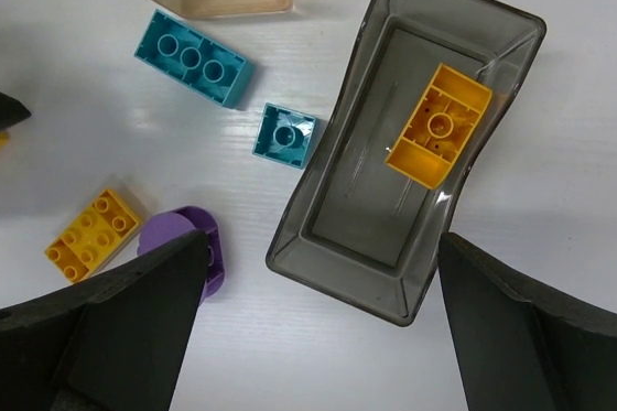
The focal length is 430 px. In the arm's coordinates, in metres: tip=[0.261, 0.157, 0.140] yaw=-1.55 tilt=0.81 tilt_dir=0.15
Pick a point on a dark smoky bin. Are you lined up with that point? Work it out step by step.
Dark smoky bin: pixel (339, 162)
Spot straight below the gripper: (356, 203)
Error right in the image ≈ -0.010 m
Error up in the image ≈ 0.025 m
Image right, in the arm's axes = (cos(yaw), sin(yaw)) = (cos(-1.55), sin(-1.55)) = (0.021, -1.000)
Image up, in the arm's axes = (-sin(yaw), cos(yaw)) = (1.000, 0.021)
Move = error right × image right + error up × image up = -0.010 × (0.021, -1.000) + 0.025 × (1.000, 0.021) = (0.025, 0.011) m
Goal = tip + move = (0.261, 0.157) + (0.025, 0.011) = (0.286, 0.168) m
Length of the move = √(0.025² + 0.011²) = 0.027 m
Lined up (within 0.02 m)? 0.027 ≥ 0.02, so no
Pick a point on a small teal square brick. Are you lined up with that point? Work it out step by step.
Small teal square brick: pixel (285, 134)
Spot straight below the gripper: (356, 203)
Error right in the image ≈ -0.041 m
Error up in the image ≈ 0.042 m
Image right, in the arm's axes = (cos(yaw), sin(yaw)) = (cos(-1.55), sin(-1.55)) = (0.021, -1.000)
Image up, in the arm's axes = (-sin(yaw), cos(yaw)) = (1.000, 0.021)
Move = error right × image right + error up × image up = -0.041 × (0.021, -1.000) + 0.042 × (1.000, 0.021) = (0.041, 0.042) m
Goal = tip + move = (0.261, 0.157) + (0.041, 0.042) = (0.302, 0.199) m
Length of the move = √(0.041² + 0.042²) = 0.059 m
Lined up (within 0.02 m)? 0.059 ≥ 0.02, so no
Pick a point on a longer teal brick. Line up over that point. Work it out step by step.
Longer teal brick: pixel (192, 57)
Spot straight below the gripper: (356, 203)
Error right in the image ≈ -0.098 m
Error up in the image ≈ 0.089 m
Image right, in the arm's axes = (cos(yaw), sin(yaw)) = (cos(-1.55), sin(-1.55)) = (0.021, -1.000)
Image up, in the arm's axes = (-sin(yaw), cos(yaw)) = (1.000, 0.021)
Move = error right × image right + error up × image up = -0.098 × (0.021, -1.000) + 0.089 × (1.000, 0.021) = (0.087, 0.100) m
Goal = tip + move = (0.261, 0.157) + (0.087, 0.100) = (0.348, 0.257) m
Length of the move = √(0.087² + 0.100²) = 0.133 m
Lined up to begin with (within 0.02 m)? 0.133 ≥ 0.02, so no
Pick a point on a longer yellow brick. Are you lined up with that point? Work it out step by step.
Longer yellow brick: pixel (91, 234)
Spot straight below the gripper: (356, 203)
Error right in the image ≈ -0.167 m
Error up in the image ≈ -0.021 m
Image right, in the arm's axes = (cos(yaw), sin(yaw)) = (cos(-1.55), sin(-1.55)) = (0.021, -1.000)
Image up, in the arm's axes = (-sin(yaw), cos(yaw)) = (1.000, 0.021)
Move = error right × image right + error up × image up = -0.167 × (0.021, -1.000) + (-0.021) × (1.000, 0.021) = (-0.025, 0.167) m
Goal = tip + move = (0.261, 0.157) + (-0.025, 0.167) = (0.236, 0.324) m
Length of the move = √((-0.025)² + 0.167²) = 0.169 m
Lined up (within 0.02 m)? 0.169 ≥ 0.02, so no
